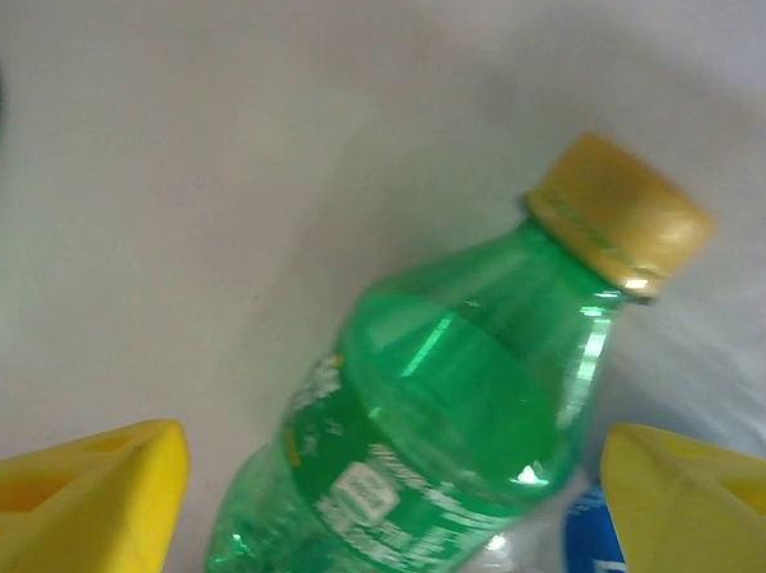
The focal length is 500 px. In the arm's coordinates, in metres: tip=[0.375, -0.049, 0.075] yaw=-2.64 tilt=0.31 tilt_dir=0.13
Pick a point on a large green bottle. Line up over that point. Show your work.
Large green bottle: pixel (437, 425)
Spot straight below the gripper: (396, 446)
Error right in the image: about 0.007 m
Error up in the image: about 0.004 m
Image right, in the arm's axes = (cos(yaw), sin(yaw)) = (cos(-2.64), sin(-2.64)) = (-0.877, -0.481)
Image up, in the arm's axes = (-sin(yaw), cos(yaw)) = (0.481, -0.877)
Move = error right * image right + error up * image up = 0.007 * (-0.877, -0.481) + 0.004 * (0.481, -0.877) = (-0.004, -0.007) m
Goal = tip + move = (0.375, -0.049) + (-0.004, -0.007) = (0.371, -0.056) m
Distance to move = sqrt((-0.004)^2 + (-0.007)^2) = 0.008 m
Lined up already (within 0.02 m)? 0.008 < 0.02, so yes
